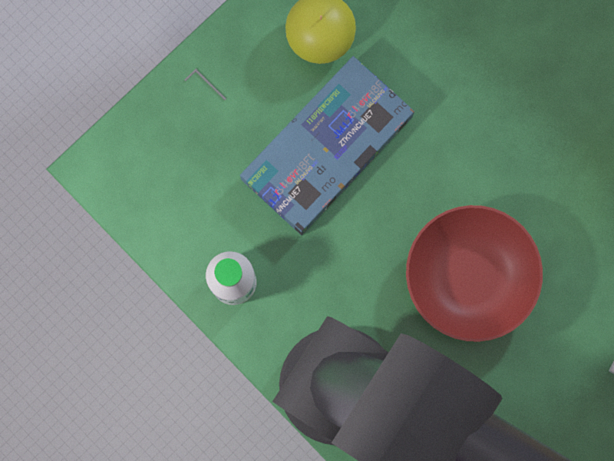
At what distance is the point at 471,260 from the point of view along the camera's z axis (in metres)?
1.582

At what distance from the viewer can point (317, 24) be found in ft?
5.076

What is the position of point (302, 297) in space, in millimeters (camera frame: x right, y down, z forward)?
(-6, 78, 1581)

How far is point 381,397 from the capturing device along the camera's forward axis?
1121 mm

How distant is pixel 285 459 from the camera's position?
232.0cm

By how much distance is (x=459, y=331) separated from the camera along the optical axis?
5.068 ft

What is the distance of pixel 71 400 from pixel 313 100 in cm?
96.8

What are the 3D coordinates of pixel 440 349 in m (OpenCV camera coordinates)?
(0.155, 0.138, 1.573)

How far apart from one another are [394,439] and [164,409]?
1.278 metres

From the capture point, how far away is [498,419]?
1.149 metres

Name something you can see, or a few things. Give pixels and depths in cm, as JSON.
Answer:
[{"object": "box", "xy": [327, 145], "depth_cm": 156.8}, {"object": "bottle", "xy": [231, 278], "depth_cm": 146.8}]

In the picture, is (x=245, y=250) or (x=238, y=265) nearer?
(x=238, y=265)

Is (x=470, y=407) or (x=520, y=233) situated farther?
(x=520, y=233)

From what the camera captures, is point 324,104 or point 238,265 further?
point 324,104

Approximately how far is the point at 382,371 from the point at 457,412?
74 millimetres

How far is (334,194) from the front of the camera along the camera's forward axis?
1561mm

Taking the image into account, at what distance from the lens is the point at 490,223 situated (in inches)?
61.73

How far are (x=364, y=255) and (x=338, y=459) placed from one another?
0.774ft
